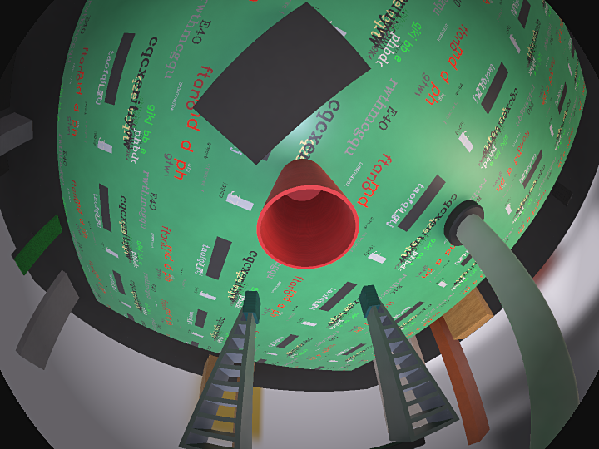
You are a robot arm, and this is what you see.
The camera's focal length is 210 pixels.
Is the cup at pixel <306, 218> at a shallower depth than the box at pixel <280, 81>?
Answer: no
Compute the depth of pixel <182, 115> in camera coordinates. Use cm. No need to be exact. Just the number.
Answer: 19
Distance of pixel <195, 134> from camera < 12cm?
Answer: no
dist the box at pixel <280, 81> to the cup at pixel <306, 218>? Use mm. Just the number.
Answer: 149
